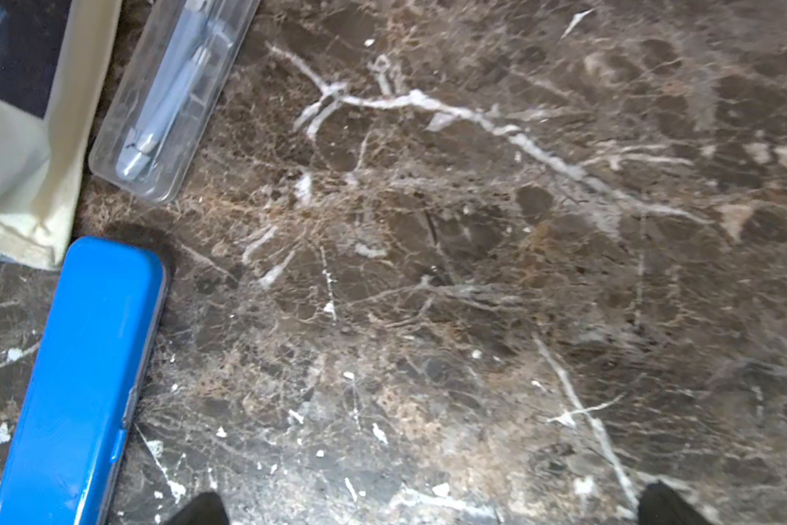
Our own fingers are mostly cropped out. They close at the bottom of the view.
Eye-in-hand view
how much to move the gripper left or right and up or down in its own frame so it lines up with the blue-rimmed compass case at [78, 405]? 6.6 inches left / 2.2 inches down.
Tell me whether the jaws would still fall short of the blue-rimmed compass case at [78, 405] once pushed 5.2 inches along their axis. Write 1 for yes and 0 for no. 0
